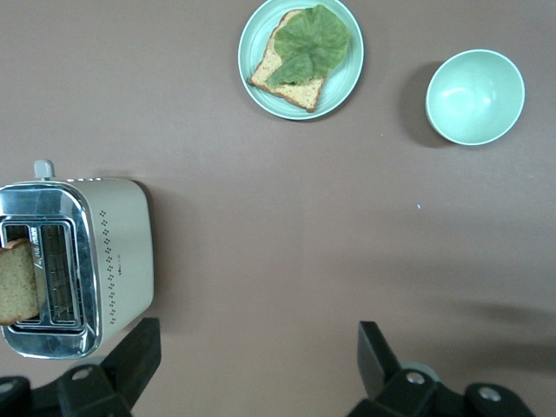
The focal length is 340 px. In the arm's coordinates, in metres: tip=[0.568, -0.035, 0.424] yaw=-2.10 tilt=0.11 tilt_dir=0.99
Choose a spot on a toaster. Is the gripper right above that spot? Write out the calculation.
Toaster: at (85, 226)
Where the gripper would land: (301, 227)
Error right in the image ~ -0.279 m
Error up in the image ~ 0.024 m
Image right, in the arm's axes = (cos(yaw), sin(yaw)) = (cos(-2.10), sin(-2.10)) = (-0.505, -0.863)
Image up, in the arm's axes = (-sin(yaw), cos(yaw)) = (0.863, -0.505)
Move = error right * image right + error up * image up = -0.279 * (-0.505, -0.863) + 0.024 * (0.863, -0.505) = (0.162, 0.229) m
New position = tip + move = (0.568, -0.035) + (0.162, 0.229) = (0.730, 0.194) m
Length of the move = sqrt(0.162**2 + 0.229**2) = 0.281 m
Lined up (within 0.02 m)? 0.281 >= 0.02, so no
